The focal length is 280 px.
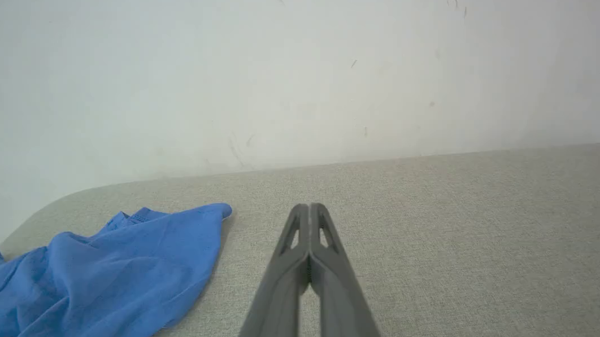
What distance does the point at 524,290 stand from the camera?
21.4cm

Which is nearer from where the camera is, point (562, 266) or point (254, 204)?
point (562, 266)

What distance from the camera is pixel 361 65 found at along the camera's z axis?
0.481 metres

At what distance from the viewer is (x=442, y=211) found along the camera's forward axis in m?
0.307

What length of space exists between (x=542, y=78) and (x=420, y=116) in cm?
24.2

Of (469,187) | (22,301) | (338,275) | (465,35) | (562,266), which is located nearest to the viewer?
(338,275)

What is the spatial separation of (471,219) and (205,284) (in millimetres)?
275

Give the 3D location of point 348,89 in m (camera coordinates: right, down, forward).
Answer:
(0.087, -0.142, 0.504)

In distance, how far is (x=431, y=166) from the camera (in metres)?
0.405

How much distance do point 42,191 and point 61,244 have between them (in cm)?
50.4

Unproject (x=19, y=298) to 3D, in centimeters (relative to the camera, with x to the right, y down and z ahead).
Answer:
(-19.8, 9.2, 19.8)

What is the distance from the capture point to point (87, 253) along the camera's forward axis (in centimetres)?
25.0

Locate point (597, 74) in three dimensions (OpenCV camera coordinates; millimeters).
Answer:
(580, -186, 491)

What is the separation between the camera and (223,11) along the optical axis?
43.4cm

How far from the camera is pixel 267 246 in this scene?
11.18 inches

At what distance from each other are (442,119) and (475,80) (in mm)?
91

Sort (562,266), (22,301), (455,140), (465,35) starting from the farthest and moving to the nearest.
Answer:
(455,140) > (465,35) > (562,266) > (22,301)

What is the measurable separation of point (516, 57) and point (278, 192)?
0.488 m

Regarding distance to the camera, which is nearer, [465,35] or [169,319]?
[169,319]

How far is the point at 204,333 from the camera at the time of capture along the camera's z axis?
21.5cm

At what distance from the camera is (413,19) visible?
441mm

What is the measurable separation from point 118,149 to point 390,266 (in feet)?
1.808

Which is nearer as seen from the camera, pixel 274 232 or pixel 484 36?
pixel 274 232
